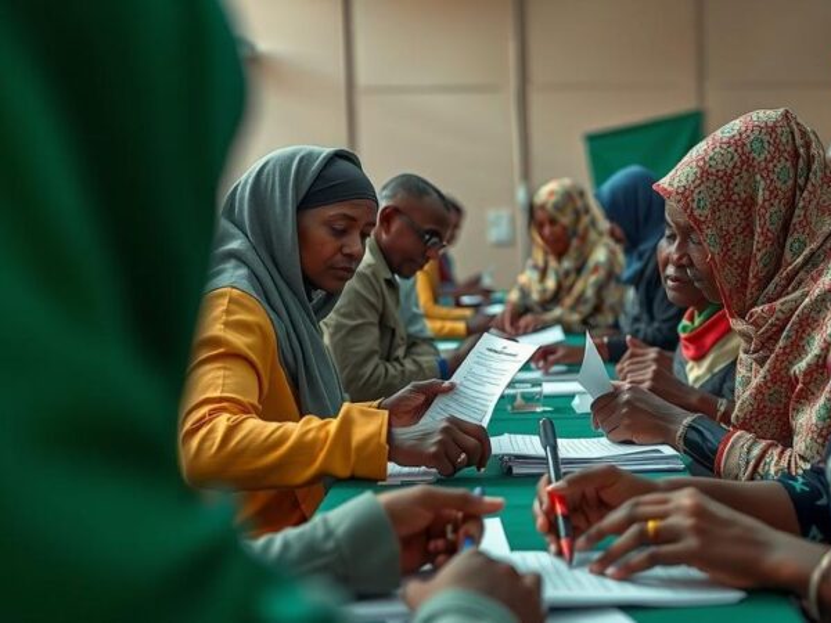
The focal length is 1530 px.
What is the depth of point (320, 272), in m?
2.37
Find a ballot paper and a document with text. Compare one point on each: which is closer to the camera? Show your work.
Ballot paper: at (619, 590), depth ~ 155.1 cm
Document with text: at (481, 380), depth ~ 225.7 cm
Comparison: 155.1 < 225.7
Closer: ballot paper
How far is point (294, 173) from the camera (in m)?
2.33
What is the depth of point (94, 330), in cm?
113.0
